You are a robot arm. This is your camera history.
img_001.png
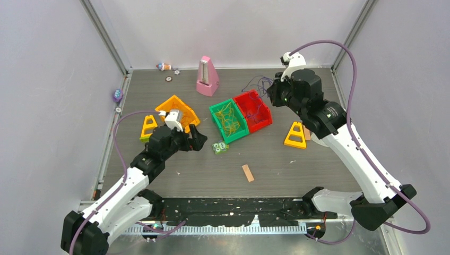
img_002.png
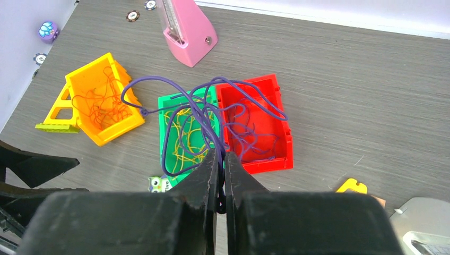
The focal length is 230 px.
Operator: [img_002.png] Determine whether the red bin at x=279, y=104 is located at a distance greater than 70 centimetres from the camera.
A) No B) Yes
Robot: A
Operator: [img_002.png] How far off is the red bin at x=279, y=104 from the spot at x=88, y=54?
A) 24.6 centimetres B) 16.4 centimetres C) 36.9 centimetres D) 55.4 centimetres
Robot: D
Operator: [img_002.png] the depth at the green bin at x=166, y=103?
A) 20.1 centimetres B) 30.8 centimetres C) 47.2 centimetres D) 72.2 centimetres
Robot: C
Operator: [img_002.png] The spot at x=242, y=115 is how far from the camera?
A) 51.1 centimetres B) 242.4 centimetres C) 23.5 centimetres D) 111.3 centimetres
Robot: A
